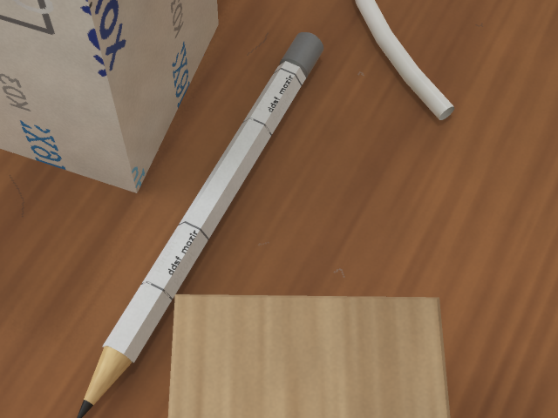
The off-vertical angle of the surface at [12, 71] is 0°.
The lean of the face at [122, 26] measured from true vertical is 0°.
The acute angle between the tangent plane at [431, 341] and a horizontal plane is 0°.
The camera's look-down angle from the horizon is 63°.
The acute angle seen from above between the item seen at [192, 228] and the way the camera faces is 24°.
